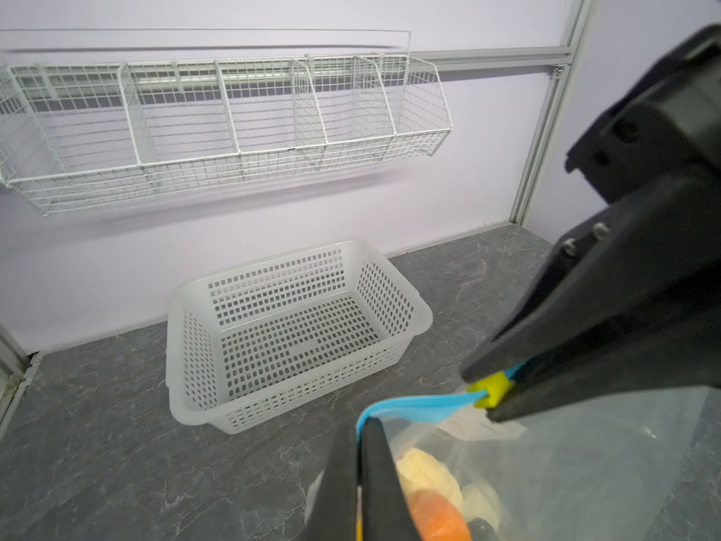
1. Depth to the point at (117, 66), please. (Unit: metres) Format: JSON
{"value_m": 0.380}
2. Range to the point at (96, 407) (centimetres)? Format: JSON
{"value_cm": 44.0}
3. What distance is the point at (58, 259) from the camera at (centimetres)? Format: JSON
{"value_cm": 48.2}
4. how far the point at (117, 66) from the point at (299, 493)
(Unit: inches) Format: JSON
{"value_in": 21.6}
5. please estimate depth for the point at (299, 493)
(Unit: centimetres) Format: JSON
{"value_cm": 36.0}
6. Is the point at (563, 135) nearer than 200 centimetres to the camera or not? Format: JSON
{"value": true}
